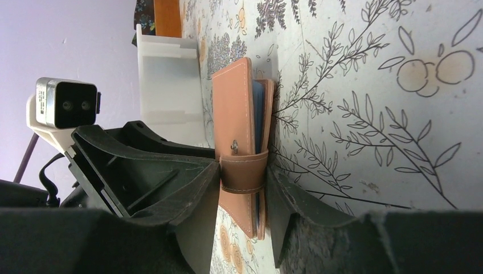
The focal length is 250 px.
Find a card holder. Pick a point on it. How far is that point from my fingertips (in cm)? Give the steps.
Where the fingertips would meet: pixel (242, 170), depth ≈ 14.9 cm
Card holder: pixel (244, 164), depth ≈ 13.8 cm
Forward = object depth - fingertip depth = 13.8 - 14.9 = -1.1 cm
Right of the fingertips ≈ 0.1 cm
Down from the fingertips ≈ -0.5 cm
Total distance = √(forward² + right² + down²) = √((-1.1)² + 0.1² + (-0.5)²) = 1.2 cm
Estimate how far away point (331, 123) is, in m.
0.103
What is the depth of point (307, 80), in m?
0.117
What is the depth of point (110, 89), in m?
0.683
